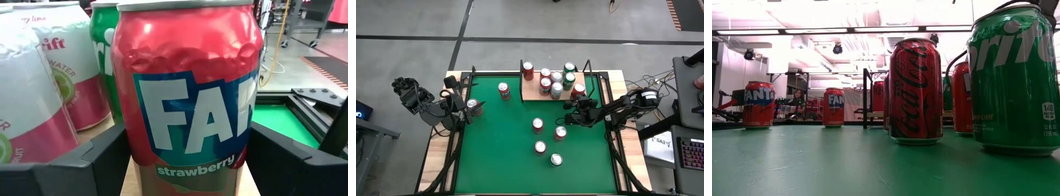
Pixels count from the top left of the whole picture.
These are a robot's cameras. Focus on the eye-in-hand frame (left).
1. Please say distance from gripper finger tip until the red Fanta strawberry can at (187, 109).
Something like 4.9 cm.
